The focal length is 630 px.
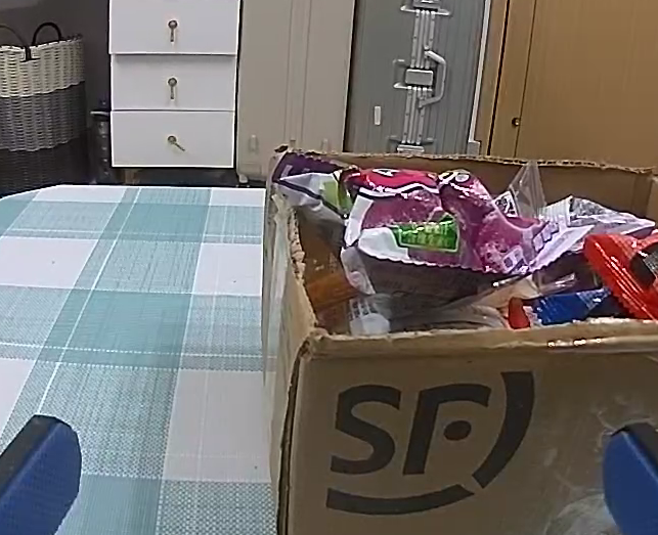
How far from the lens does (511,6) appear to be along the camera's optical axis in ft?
8.951

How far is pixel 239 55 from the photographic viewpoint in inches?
83.38

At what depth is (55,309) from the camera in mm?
433

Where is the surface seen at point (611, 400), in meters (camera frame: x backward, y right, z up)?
(-0.207, 0.101, -0.048)

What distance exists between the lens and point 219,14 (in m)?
2.043

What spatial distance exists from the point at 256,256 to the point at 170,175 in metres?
1.869

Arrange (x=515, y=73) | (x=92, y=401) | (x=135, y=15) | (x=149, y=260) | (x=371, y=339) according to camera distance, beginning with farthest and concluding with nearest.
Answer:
(x=515, y=73) > (x=135, y=15) > (x=149, y=260) > (x=92, y=401) > (x=371, y=339)

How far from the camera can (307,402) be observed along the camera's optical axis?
0.195 m

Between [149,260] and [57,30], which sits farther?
[57,30]

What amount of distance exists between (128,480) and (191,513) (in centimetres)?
3.9

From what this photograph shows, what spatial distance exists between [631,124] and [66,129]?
2841mm

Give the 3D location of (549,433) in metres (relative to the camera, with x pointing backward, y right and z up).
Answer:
(-0.210, 0.078, -0.060)

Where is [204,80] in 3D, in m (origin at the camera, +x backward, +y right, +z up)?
(-2.139, -0.444, 0.660)

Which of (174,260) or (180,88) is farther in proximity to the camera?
(180,88)

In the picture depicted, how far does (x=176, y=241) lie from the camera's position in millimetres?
558

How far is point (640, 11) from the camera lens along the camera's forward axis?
2849 mm

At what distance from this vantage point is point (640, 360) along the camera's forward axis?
200mm

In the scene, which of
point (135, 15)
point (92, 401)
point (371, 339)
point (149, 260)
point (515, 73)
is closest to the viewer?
point (371, 339)

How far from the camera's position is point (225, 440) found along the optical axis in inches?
12.98

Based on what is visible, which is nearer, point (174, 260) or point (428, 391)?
point (428, 391)

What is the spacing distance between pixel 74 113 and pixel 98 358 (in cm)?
209.8

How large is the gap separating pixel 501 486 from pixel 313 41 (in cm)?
212.4

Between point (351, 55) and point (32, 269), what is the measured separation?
6.262ft
